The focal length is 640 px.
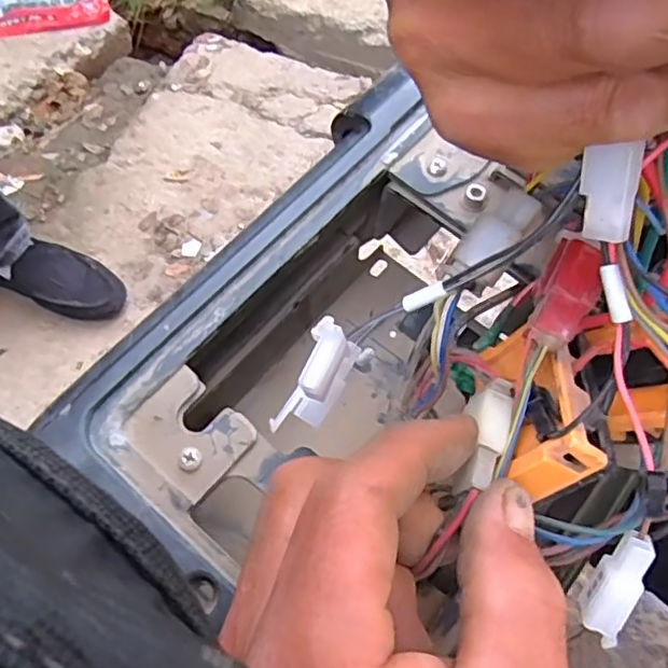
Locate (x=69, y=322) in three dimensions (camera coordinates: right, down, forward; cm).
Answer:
(-37.2, -1.6, 89.9)

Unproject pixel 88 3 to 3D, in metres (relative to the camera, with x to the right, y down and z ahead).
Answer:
(-0.514, -0.692, 1.340)

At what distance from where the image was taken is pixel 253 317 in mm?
288

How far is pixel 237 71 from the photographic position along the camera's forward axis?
3.998 ft

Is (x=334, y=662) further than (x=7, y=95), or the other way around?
(x=7, y=95)

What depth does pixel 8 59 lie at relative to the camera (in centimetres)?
124.2

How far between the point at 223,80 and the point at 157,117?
150mm

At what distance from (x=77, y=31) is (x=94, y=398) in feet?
4.375

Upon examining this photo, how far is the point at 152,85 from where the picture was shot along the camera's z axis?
47.26 inches

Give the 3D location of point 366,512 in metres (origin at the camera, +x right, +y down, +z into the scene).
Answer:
(0.007, 0.041, 0.145)

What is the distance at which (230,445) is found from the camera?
0.232m

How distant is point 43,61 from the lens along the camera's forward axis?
1.256 meters

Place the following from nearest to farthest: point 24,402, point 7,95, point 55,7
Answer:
point 24,402
point 7,95
point 55,7

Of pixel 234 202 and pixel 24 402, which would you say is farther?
pixel 234 202

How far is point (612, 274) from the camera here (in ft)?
0.556

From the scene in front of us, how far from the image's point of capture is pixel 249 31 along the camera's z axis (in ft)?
4.645

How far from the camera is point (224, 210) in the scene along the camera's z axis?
102.1 cm

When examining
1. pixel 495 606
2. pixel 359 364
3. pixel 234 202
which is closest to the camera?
pixel 495 606

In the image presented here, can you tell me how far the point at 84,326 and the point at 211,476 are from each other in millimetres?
735

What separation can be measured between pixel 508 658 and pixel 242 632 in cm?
6.0

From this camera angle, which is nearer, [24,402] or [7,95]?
[24,402]

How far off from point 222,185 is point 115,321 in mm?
304

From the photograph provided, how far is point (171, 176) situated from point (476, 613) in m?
1.017
